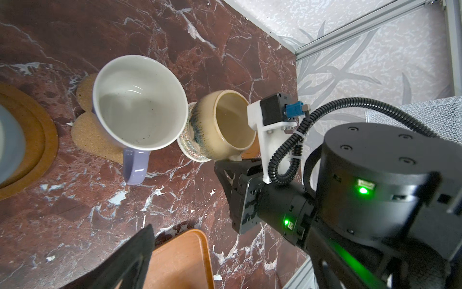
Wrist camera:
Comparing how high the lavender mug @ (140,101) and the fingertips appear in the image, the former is higher.
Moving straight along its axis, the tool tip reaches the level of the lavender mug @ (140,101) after 6.9 inches.
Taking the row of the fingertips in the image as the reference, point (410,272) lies below it.
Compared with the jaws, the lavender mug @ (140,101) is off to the left.
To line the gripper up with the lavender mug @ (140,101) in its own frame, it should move 5.0 inches left and 1.3 inches up.
